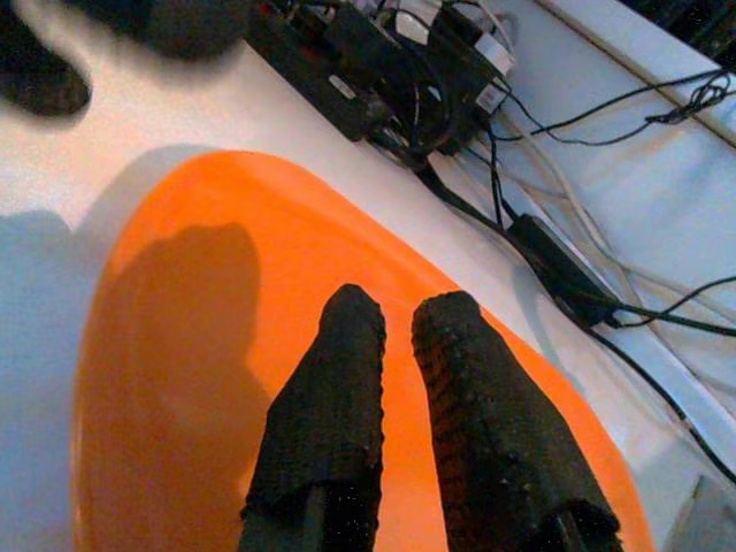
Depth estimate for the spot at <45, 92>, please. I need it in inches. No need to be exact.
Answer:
Approximately 4 inches.
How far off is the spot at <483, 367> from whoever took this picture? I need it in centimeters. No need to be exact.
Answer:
Depth: 7 centimeters.
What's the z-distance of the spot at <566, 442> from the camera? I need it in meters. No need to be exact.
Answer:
Approximately 0.06 meters.
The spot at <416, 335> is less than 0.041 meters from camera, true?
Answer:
no
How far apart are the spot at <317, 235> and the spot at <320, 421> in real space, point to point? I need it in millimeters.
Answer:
Best guess: 153 millimeters.
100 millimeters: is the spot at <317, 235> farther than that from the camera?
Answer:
yes
